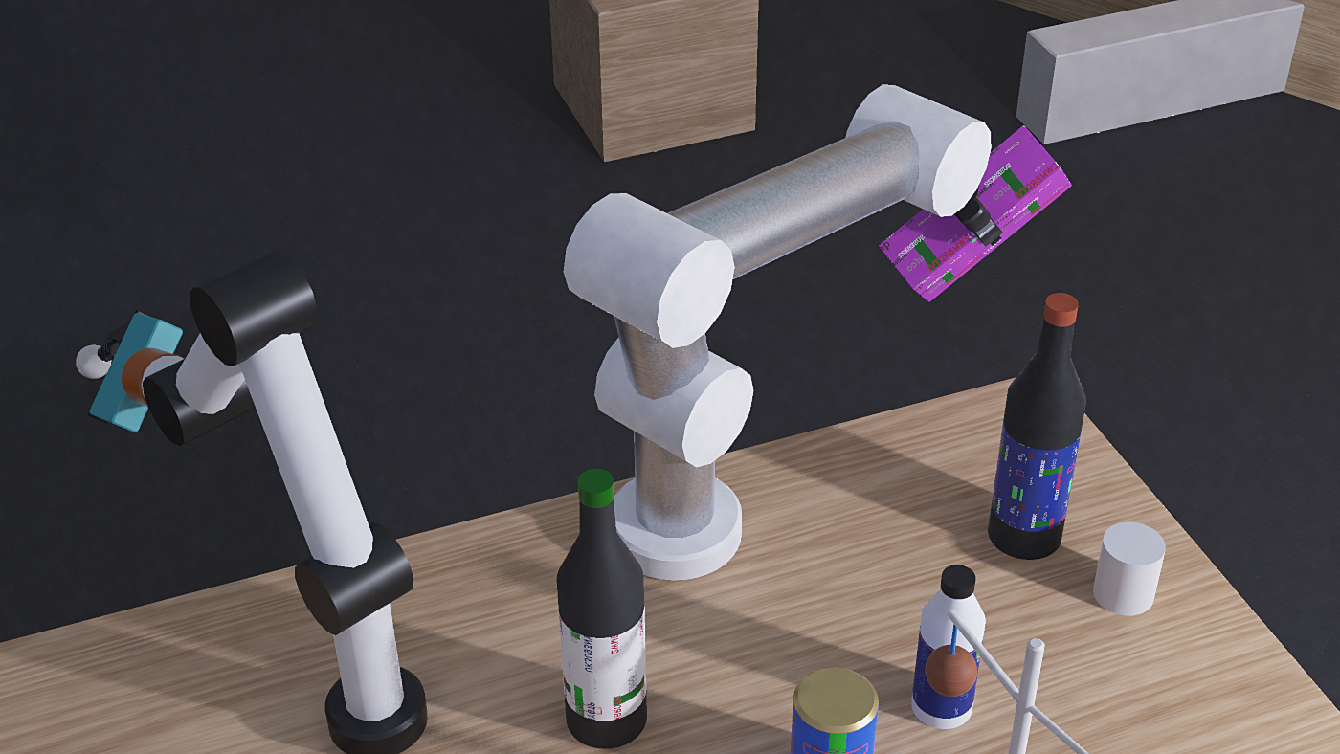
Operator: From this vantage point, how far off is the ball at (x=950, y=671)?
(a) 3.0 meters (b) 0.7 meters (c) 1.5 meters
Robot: c
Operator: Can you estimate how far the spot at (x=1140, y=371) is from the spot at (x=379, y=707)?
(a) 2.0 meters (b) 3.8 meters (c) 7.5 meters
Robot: a
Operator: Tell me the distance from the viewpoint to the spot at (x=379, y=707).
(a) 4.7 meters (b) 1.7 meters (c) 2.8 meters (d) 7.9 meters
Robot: b
